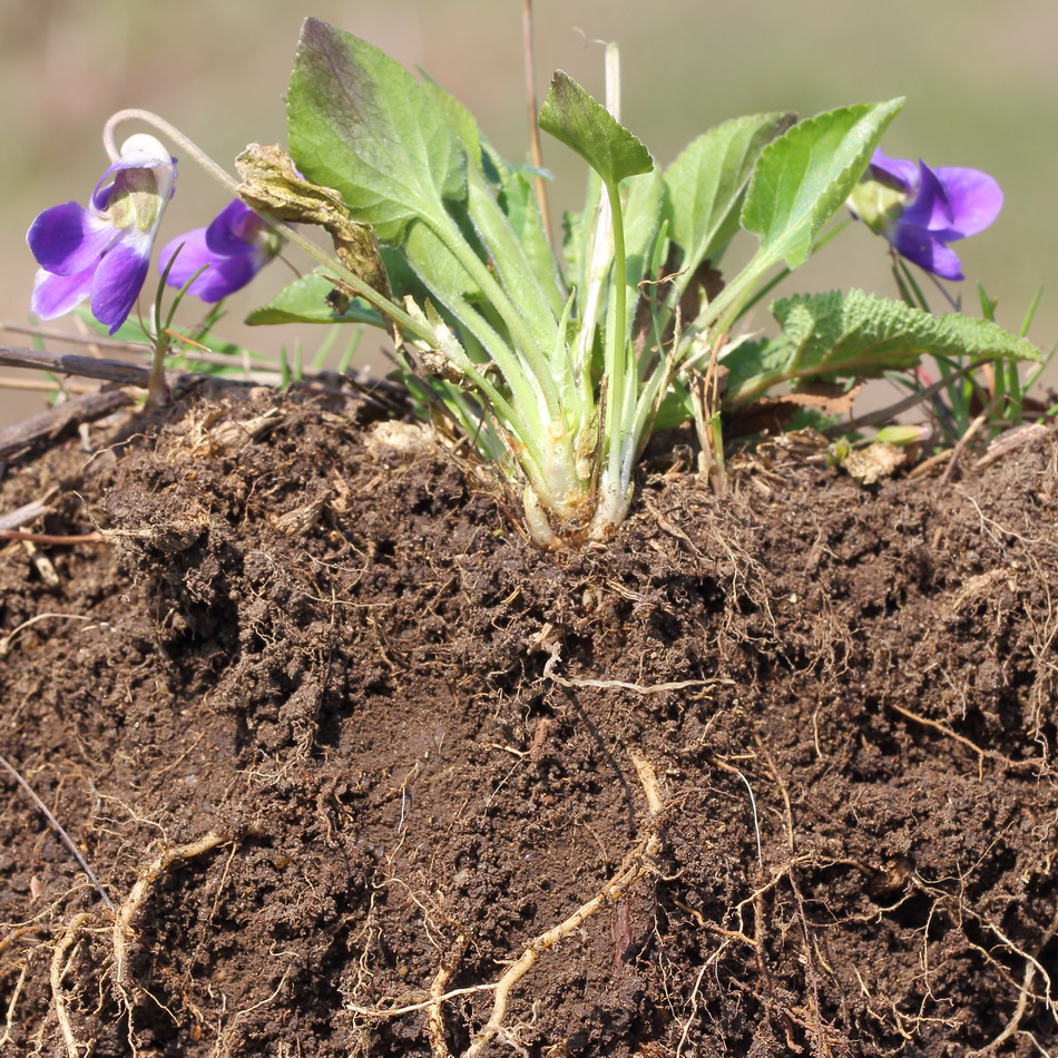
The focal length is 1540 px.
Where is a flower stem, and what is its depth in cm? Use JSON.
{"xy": [270, 219], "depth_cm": 15.9}
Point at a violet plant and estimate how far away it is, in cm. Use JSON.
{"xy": [593, 293], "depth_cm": 16.5}
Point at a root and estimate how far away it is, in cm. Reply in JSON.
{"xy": [137, 905], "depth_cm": 14.9}
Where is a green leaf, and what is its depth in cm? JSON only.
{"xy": [860, 341], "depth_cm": 17.0}
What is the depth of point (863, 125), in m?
0.16
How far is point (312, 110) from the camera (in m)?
0.16
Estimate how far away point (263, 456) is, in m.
0.16
